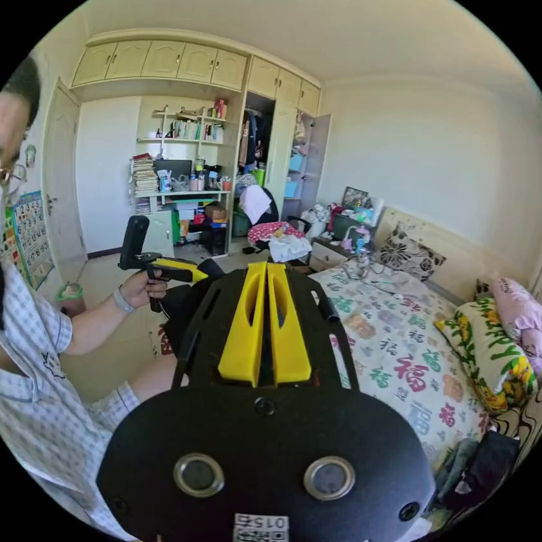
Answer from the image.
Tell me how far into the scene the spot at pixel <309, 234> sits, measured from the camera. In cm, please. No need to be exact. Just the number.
220

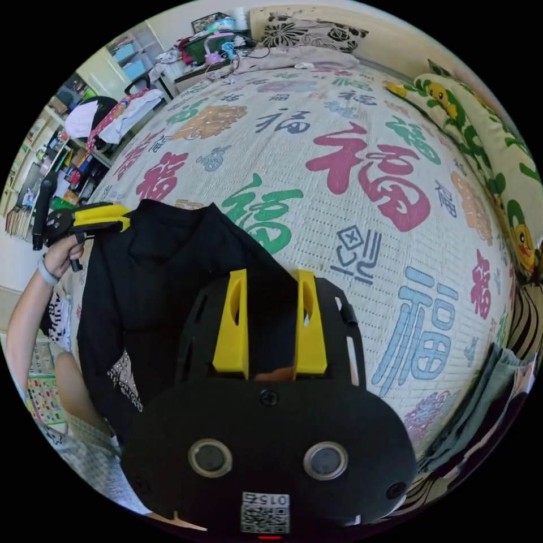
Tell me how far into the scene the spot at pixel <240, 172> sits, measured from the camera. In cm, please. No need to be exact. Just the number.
21

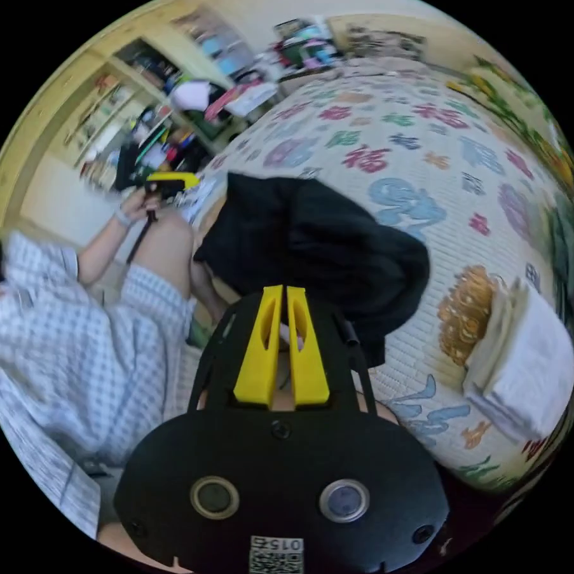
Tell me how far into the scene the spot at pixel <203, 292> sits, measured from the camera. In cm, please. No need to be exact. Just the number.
60

